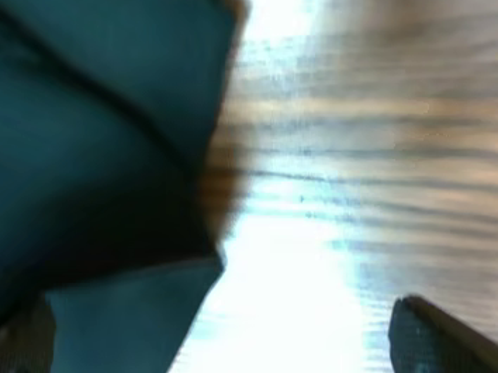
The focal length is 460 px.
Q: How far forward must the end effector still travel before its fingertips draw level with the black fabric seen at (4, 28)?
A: approximately 0.054m
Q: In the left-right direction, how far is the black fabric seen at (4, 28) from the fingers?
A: 0.059m to the left
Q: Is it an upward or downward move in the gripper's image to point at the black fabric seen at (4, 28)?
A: up
